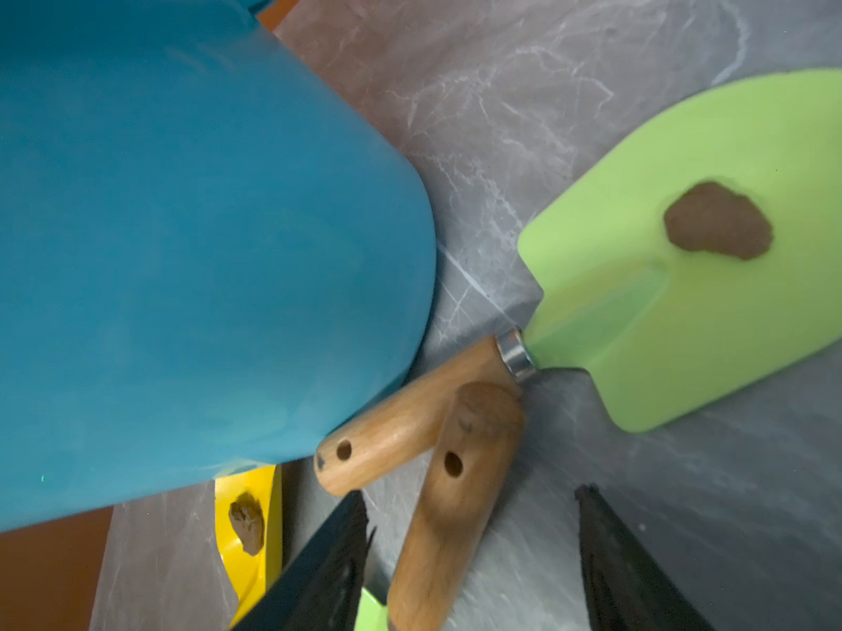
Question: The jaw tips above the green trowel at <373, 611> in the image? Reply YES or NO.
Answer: YES

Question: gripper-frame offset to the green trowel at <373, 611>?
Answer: 0.040 metres left, then 0.076 metres down, then 0.013 metres forward

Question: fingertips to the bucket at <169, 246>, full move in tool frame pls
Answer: 0.066 metres left, then 0.065 metres up, then 0.010 metres forward

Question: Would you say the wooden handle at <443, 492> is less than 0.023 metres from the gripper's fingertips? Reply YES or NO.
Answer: YES

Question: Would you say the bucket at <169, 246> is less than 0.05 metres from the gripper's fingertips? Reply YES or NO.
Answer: NO

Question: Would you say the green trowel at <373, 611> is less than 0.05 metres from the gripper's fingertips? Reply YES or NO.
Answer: NO

